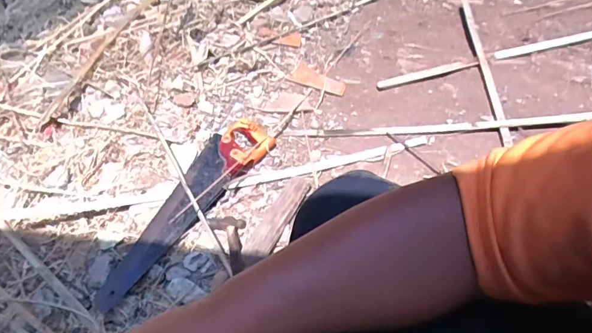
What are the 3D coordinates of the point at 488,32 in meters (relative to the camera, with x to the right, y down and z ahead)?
(0.567, -0.395, 1.245)

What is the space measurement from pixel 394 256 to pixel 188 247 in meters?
0.63

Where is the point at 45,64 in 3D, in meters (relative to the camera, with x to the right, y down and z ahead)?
(-0.718, -0.294, 1.254)

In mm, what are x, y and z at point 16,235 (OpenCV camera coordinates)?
(-570, 141, 908)

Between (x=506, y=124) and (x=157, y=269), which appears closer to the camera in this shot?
(x=157, y=269)

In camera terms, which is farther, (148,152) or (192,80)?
(192,80)

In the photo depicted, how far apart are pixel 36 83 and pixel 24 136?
0.17m

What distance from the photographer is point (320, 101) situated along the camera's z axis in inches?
44.49

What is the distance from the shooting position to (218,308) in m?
0.33

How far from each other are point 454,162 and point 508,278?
68.6cm

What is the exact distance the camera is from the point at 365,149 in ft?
3.26

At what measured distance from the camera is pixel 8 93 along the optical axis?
1.13 metres

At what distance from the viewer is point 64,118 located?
1105 millimetres

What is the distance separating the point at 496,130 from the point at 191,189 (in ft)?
2.32

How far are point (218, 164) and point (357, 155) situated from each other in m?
0.32

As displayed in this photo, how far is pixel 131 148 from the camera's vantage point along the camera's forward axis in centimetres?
102.3

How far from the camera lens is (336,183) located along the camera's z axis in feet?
1.51

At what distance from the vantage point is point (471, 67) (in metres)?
1.14

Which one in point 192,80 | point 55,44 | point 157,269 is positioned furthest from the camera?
point 55,44

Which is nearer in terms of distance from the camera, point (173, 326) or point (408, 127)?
point (173, 326)

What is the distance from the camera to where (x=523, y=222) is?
0.948 ft

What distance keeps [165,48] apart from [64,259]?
64.2cm

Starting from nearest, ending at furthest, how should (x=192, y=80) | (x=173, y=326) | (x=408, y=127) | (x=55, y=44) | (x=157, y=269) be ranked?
(x=173, y=326), (x=157, y=269), (x=408, y=127), (x=192, y=80), (x=55, y=44)
